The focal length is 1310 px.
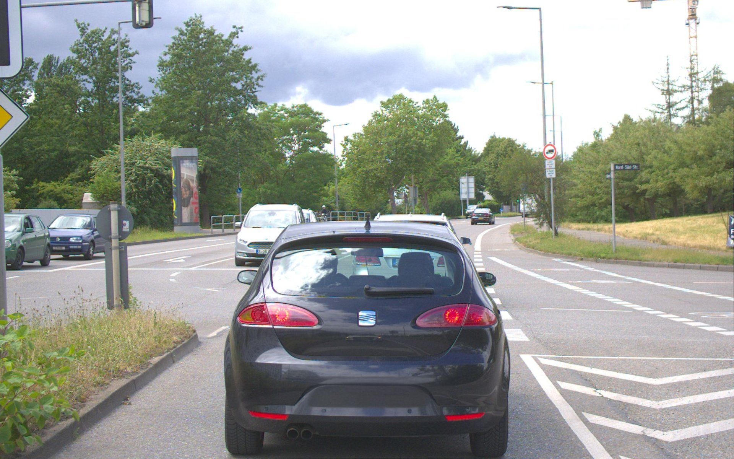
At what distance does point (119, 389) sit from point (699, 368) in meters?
5.79

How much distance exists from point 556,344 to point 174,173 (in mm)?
63474

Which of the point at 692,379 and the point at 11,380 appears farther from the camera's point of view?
the point at 692,379

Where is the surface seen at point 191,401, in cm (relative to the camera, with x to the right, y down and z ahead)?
(-138, 141, 1047)

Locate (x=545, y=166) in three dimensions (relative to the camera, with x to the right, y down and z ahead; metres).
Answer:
(6.87, -2.18, 49.77)

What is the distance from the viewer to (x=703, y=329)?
1703 centimetres

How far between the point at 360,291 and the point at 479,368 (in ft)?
2.86

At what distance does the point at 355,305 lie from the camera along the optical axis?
727 centimetres

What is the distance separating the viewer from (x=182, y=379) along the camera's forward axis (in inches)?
465

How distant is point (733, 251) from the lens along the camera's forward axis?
41424 millimetres

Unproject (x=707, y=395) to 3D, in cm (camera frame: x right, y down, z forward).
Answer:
(289, 143, 1103)

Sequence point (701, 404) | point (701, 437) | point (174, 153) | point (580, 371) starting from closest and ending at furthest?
point (701, 437) → point (701, 404) → point (580, 371) → point (174, 153)

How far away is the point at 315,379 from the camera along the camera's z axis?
7.13 metres

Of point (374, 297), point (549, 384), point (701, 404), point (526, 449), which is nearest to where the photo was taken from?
point (374, 297)

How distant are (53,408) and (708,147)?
57.0m

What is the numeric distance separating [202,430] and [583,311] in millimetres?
11943

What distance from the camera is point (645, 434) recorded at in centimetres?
912

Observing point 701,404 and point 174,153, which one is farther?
point 174,153

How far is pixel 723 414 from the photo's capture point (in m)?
10.1

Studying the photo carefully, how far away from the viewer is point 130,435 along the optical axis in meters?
8.92

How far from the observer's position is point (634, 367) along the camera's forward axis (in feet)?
42.8

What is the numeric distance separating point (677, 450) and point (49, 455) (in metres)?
3.98

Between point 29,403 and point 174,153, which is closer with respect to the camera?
point 29,403
